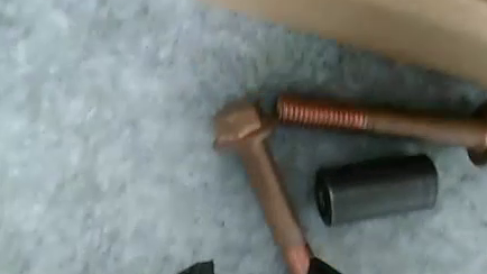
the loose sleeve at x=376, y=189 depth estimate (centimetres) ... 15.1
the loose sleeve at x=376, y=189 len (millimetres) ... 37
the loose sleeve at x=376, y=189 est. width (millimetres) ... 18
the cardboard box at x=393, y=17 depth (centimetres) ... 9.8
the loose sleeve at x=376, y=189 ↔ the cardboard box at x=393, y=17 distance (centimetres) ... 6.4
